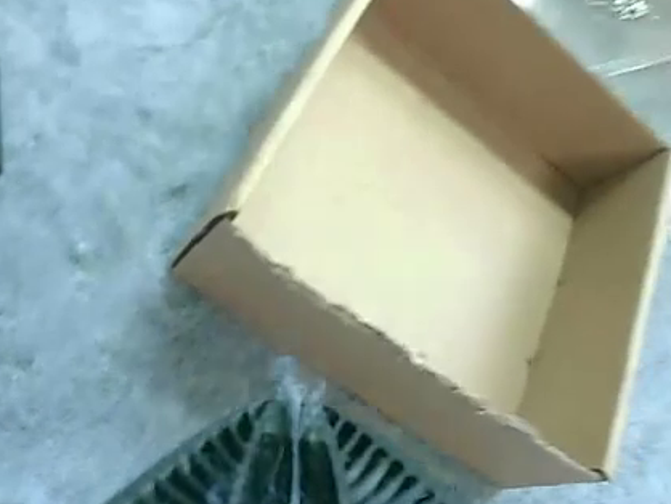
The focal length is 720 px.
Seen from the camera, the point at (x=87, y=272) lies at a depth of 21.7 centimeters.
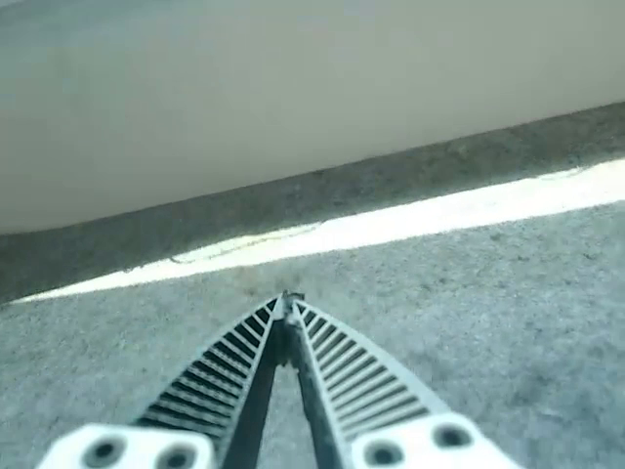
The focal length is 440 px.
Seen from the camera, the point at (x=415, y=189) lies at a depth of 42.5 centimeters.
